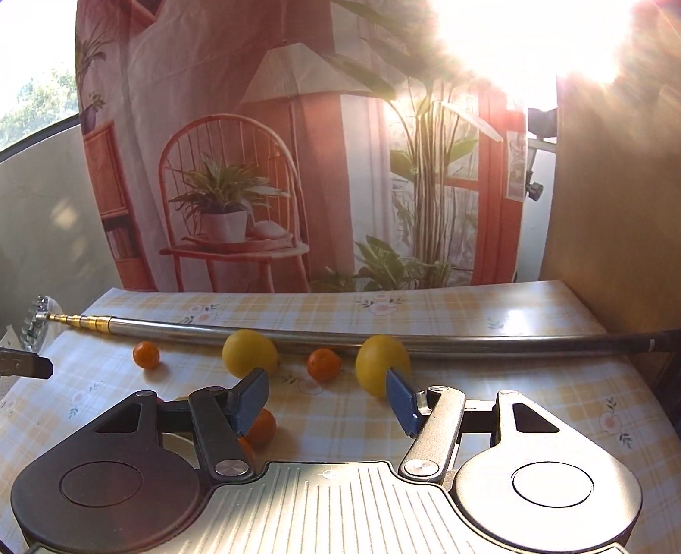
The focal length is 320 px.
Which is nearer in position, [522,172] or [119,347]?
[119,347]

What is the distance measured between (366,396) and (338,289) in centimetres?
51.4

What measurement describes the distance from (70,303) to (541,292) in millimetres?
1580

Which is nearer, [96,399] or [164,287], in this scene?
[96,399]

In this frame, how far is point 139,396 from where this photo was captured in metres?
0.078

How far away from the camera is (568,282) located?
466mm

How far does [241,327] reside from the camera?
43.3 cm

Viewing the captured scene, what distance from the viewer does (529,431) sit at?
2.71 inches

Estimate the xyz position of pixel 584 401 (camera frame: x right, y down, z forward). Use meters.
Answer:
(0.260, 0.124, 0.249)

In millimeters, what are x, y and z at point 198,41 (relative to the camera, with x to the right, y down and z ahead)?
(-325, -565, 557)

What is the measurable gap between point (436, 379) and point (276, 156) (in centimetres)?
57.5

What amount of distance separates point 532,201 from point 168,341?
2.987ft

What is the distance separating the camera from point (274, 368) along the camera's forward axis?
32.9 cm

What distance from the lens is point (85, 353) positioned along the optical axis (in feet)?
1.258

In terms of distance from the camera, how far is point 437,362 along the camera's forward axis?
1.102 ft

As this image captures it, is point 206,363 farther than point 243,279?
No

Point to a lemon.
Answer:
(381, 369)

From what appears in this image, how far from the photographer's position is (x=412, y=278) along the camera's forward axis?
29.19 inches
